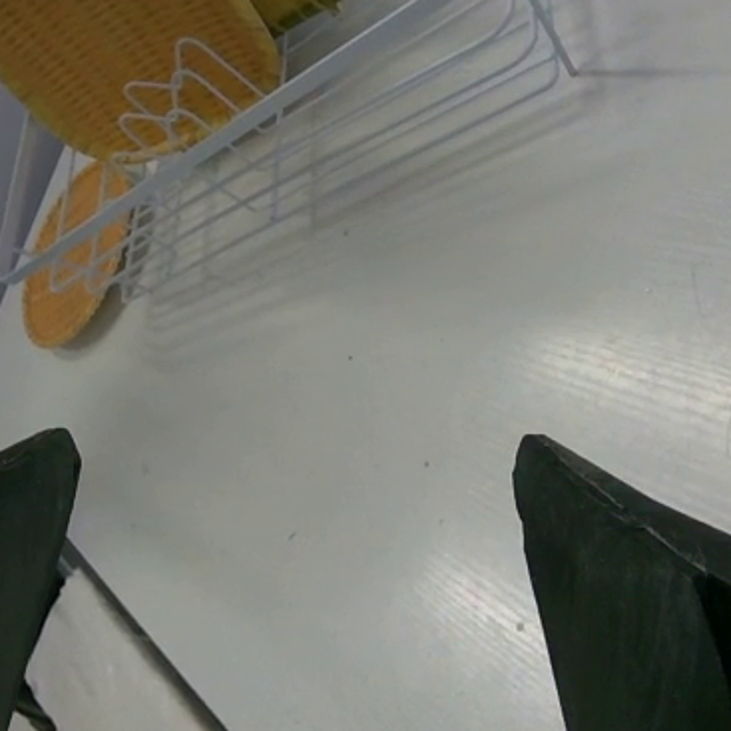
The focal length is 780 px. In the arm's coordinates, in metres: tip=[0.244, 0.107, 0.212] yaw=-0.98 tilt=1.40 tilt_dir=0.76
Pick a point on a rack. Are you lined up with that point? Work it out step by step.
Rack: at (439, 40)
Spot straight below the gripper: (697, 579)
Gap right in the image: about -0.079 m
Gap up in the image: about 0.314 m
Image right, in the arm's axes = (cos(yaw), sin(yaw)) = (cos(-0.98), sin(-0.98)) = (0.557, -0.830)
Image up, in the arm's axes = (-sin(yaw), cos(yaw)) = (0.830, 0.557)
Move = gap right * image right + gap up * image up = -0.079 * (0.557, -0.830) + 0.314 * (0.830, 0.557) = (0.217, 0.240) m
New position = tip + move = (0.244, 0.107) + (0.217, 0.240) = (0.461, 0.347) m
Length of the move = sqrt(0.217^2 + 0.240^2) = 0.324 m
Lined up (within 0.02 m)? 0.324 >= 0.02, so no
